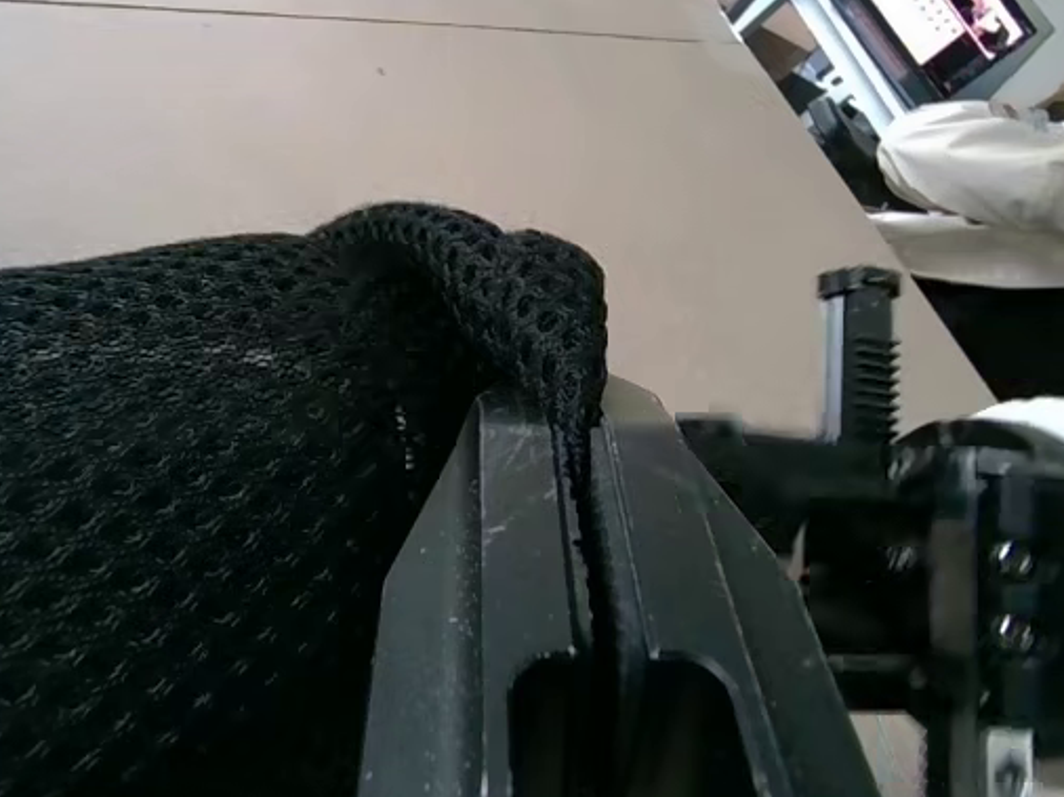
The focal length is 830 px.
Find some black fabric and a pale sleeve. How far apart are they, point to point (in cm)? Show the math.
Black fabric: pixel (116, 491), depth ≈ 8.2 cm
Pale sleeve: pixel (989, 167), depth ≈ 89.9 cm
Offset across the image ≈ 63.8 cm
Depth offset = 89.9 − 8.2 = 81.7 cm
Distance = √(offset across the image² + depth offset²) = √(63.8² + 81.7²) = 103.7 cm
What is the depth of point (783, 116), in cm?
55.7
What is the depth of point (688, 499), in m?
0.067
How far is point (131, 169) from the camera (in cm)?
17.5
